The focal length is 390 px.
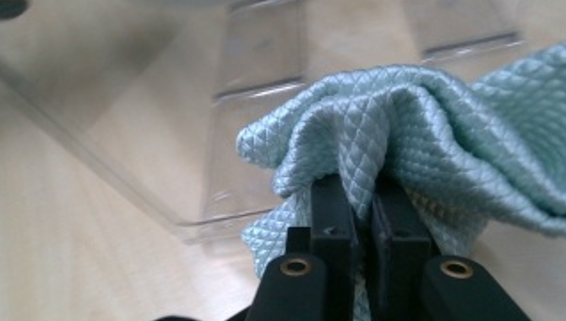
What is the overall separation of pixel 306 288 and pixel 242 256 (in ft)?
0.286

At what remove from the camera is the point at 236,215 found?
0.158m

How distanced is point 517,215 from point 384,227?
2.8 centimetres

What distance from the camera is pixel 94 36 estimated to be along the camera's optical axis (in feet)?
0.964

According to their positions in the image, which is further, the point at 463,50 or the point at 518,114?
the point at 463,50

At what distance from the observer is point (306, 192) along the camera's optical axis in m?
0.098

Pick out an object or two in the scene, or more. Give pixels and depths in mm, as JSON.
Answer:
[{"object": "cloth", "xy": [490, 132], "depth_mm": 75}]

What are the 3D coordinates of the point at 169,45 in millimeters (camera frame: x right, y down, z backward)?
(-72, -73, -256)

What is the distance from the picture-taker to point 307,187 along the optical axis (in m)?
0.098

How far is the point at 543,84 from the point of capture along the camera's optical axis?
72 mm

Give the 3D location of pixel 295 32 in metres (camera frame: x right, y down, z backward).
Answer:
(0.008, -0.073, -0.223)

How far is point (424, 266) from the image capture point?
66mm

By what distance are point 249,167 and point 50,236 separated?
0.318 ft

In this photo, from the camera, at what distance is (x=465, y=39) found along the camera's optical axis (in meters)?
0.179

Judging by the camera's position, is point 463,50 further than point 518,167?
Yes

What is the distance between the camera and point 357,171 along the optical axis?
3.47 inches

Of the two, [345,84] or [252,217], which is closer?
[345,84]

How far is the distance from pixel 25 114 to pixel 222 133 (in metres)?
0.147
